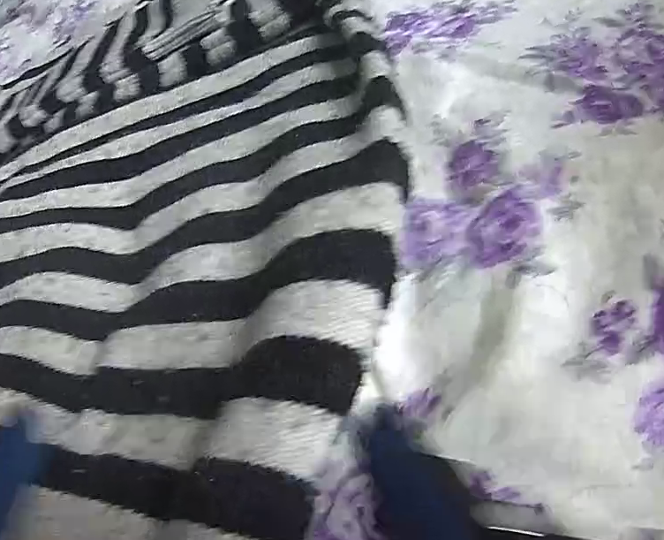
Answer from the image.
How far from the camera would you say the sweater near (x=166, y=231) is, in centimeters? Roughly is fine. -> Around 18 centimeters
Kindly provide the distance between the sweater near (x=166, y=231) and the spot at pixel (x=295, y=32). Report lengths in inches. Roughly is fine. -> Around 5 inches
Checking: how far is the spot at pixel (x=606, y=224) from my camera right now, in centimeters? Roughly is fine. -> Around 12 centimeters
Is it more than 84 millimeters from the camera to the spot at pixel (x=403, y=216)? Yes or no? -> Yes
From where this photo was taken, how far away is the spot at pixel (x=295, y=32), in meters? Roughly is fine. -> Around 0.23 meters
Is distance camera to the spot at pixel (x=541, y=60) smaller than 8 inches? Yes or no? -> Yes
